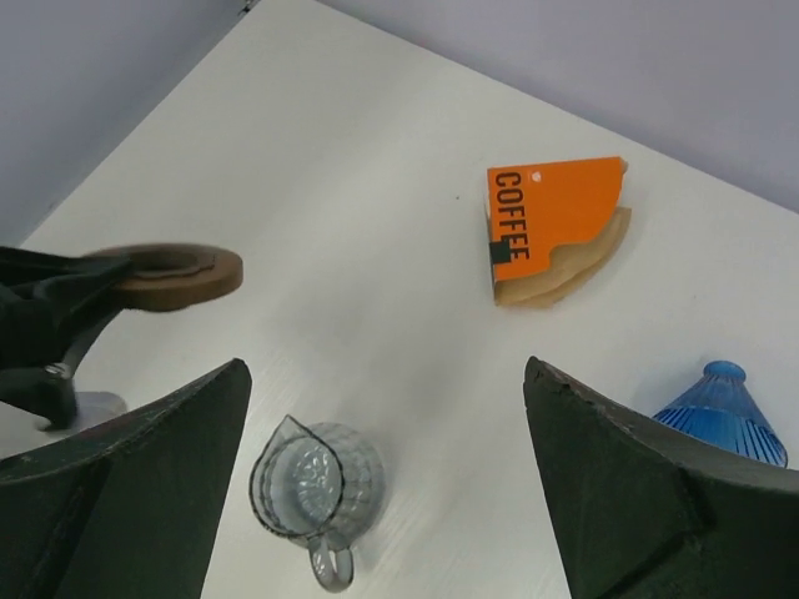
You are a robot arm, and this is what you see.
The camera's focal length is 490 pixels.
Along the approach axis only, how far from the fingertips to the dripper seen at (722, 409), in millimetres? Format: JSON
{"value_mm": 105}

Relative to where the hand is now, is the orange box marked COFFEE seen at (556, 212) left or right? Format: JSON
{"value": "right"}

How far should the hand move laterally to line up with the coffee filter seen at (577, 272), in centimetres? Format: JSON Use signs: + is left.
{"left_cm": -17.0}

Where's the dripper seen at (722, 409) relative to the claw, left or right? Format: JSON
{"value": "right"}

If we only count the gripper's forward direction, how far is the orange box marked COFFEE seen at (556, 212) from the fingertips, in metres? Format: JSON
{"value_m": 0.280}

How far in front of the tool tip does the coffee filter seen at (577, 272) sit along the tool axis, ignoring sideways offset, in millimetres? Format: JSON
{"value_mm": 234}

